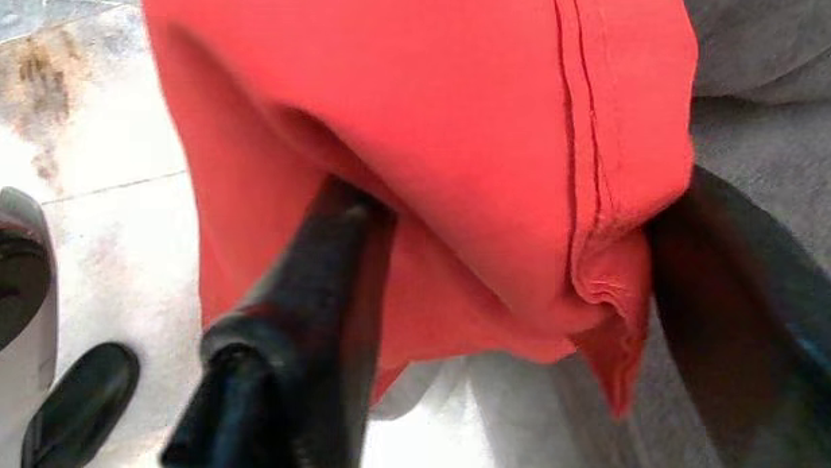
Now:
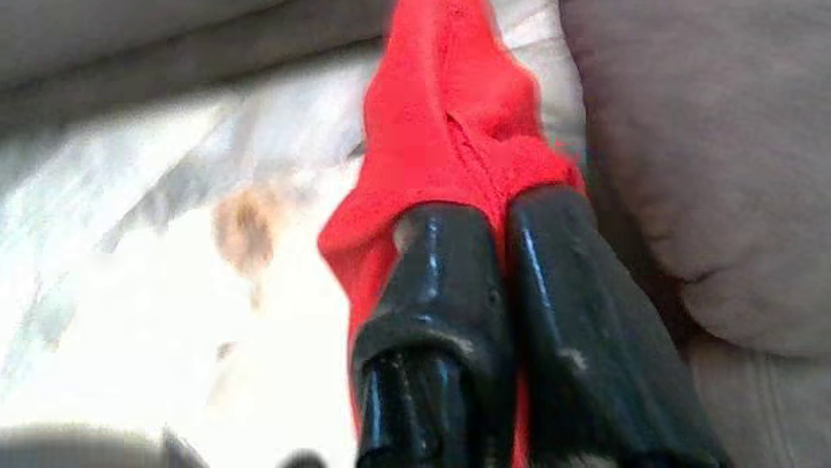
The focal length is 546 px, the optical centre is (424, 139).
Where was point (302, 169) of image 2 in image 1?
[111, 11]
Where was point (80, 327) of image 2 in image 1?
out of view
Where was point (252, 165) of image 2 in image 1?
[42, 5]
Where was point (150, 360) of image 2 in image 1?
out of view
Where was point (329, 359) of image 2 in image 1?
[140, 236]
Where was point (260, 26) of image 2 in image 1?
out of view
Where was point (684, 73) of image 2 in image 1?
out of view
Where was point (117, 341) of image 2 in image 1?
out of view
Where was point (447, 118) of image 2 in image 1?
moved
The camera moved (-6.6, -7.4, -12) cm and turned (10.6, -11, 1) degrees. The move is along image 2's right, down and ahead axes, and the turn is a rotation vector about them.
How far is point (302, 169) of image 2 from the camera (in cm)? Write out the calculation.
Same point in image 1: (111, 11)
Lens distortion: small
Corrected for the turn = (111, 11) rotated by (-10.6, 11, -1) degrees = (242, 125)
Shift in x = 242 - 302 = -60 px
Pixels from centre = 242 - 424 = -182 px
Depth = (focal length × move right - pixels from centre × move ahead) / shift = (546 × (-6.6) - (-182) × (-12)) / (-60) = (-3603.6 - 2184) / (-60) = -5787.6 / (-60) = 96.5 cm
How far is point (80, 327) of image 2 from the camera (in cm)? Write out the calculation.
Same point in image 1: out of view, so can't triangulate
Depth ≈ 87.1 cm
